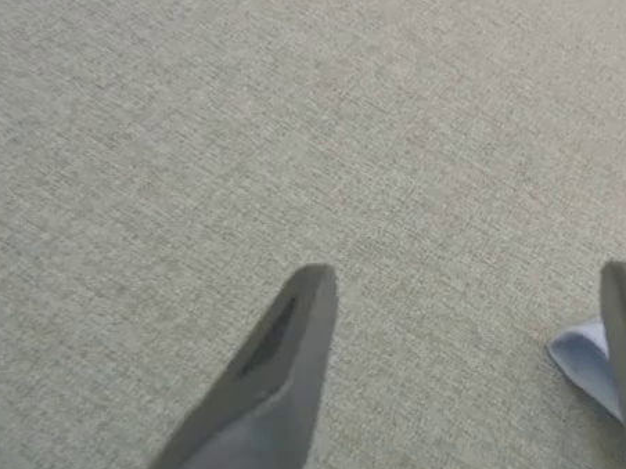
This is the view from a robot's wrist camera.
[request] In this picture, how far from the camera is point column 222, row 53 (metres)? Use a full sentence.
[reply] The estimated depth of point column 222, row 53 from the camera is 0.234 m.
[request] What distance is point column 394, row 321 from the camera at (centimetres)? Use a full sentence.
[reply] Along the camera's viewing axis, point column 394, row 321 is 18.6 cm out.
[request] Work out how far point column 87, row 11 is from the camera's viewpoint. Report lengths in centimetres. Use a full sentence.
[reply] Point column 87, row 11 lies at roughly 23.4 cm from the camera.
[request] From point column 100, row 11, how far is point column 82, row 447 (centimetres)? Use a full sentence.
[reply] The straight-line distance between point column 100, row 11 and point column 82, row 447 is 14.3 cm.
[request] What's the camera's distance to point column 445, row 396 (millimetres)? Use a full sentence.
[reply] The estimated depth of point column 445, row 396 from the camera is 176 mm.
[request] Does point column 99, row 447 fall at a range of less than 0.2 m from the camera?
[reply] Yep.
